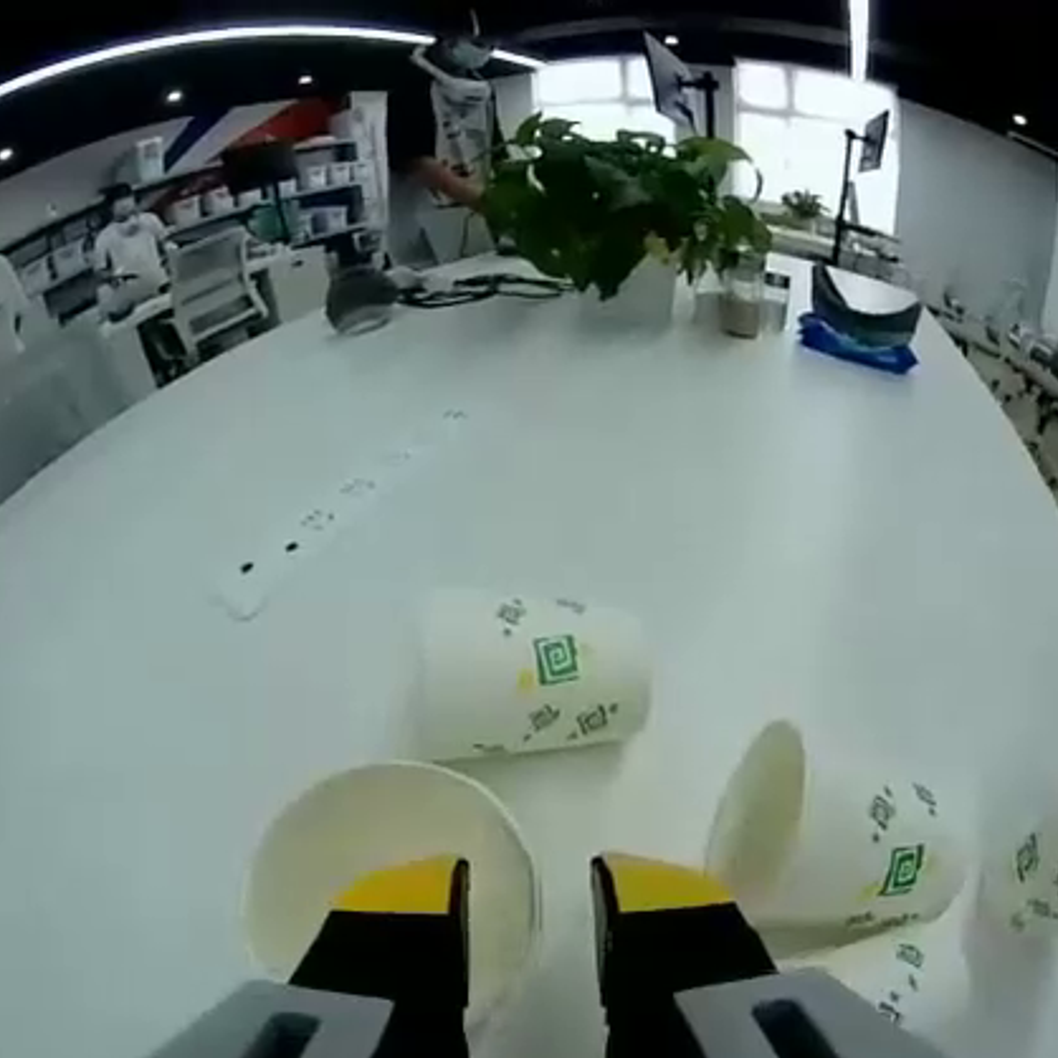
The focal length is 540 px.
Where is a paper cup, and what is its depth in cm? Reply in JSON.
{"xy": [525, 672], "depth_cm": 18.0}
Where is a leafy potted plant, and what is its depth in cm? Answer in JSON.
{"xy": [631, 208], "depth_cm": 47.6}
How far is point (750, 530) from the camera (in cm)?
31.8
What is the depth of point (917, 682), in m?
0.228
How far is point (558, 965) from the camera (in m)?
0.157
